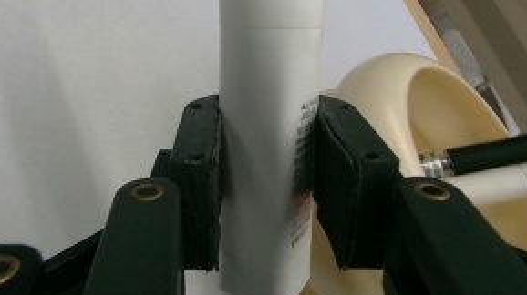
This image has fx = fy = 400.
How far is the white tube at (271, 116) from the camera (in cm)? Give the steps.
Real span ≈ 2.0 cm
Opposite edges: (223, 116), (314, 116)
Span in the image = 314 − 223 = 91 px
Distance = focal length × real span / span in the image = 400 × 2.0 / 91 = 8.8 cm
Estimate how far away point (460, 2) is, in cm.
134.3
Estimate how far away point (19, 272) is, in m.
0.054
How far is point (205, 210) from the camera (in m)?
0.071
